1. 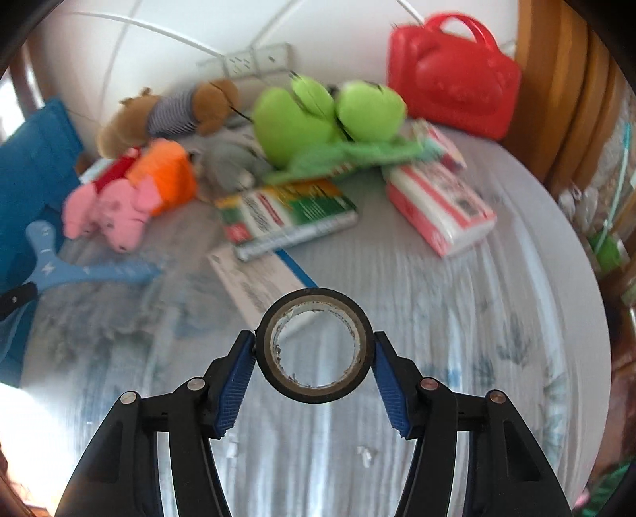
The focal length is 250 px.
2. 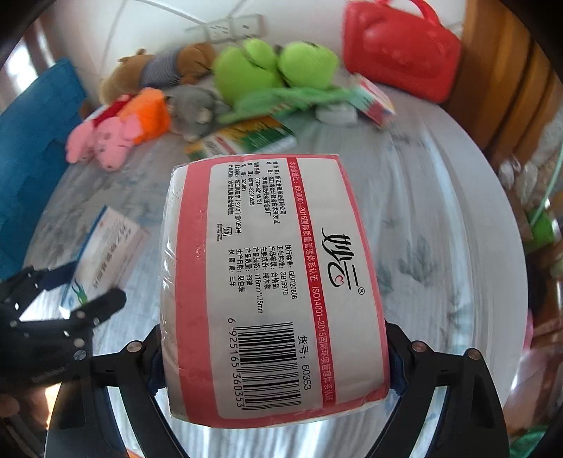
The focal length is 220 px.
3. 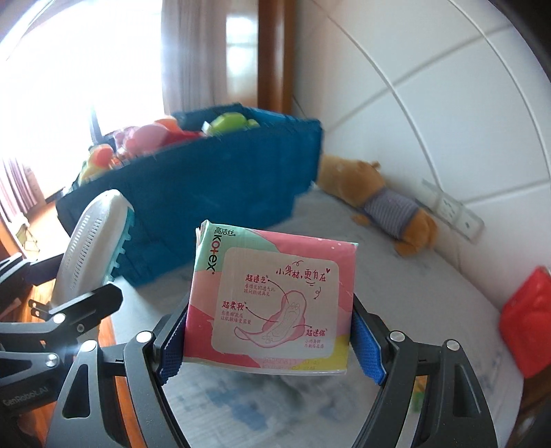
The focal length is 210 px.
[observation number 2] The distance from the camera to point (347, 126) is 31.0 cm.
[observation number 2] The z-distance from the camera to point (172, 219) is 8.5 cm.
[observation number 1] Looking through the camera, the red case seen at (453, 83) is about 31.4 cm away.
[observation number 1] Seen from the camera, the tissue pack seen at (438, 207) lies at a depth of 22.4 cm.
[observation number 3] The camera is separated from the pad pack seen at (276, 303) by 8.6 cm.
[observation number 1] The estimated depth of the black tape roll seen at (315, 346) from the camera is 20.9 cm.
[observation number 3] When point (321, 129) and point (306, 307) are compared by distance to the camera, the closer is point (306, 307).
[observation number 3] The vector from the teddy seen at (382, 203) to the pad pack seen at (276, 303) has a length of 59.0 cm.
